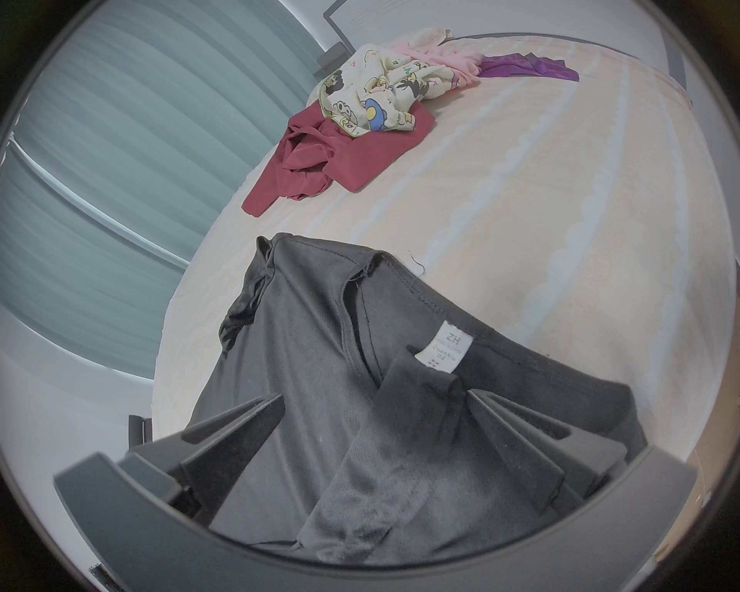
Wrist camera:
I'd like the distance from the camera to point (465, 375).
About 0.096 meters.
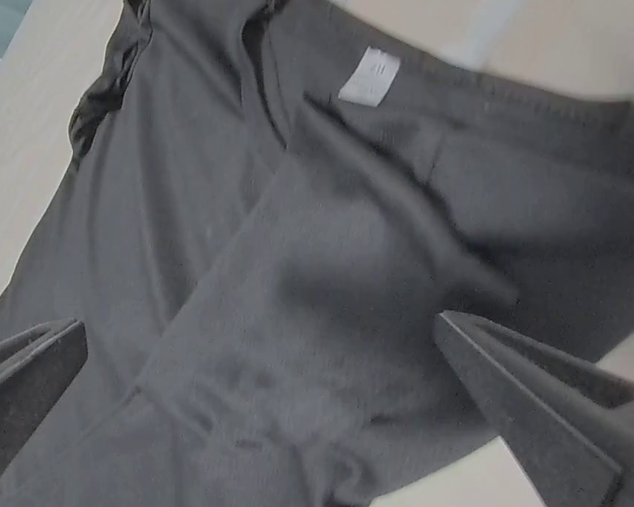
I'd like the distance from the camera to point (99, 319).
About 0.234 meters.
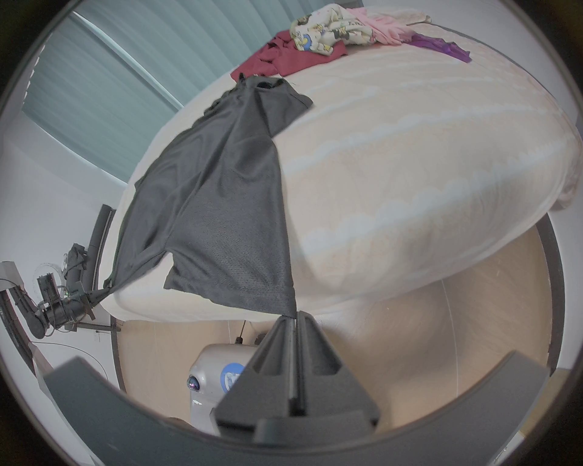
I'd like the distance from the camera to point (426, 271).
About 0.113 meters.
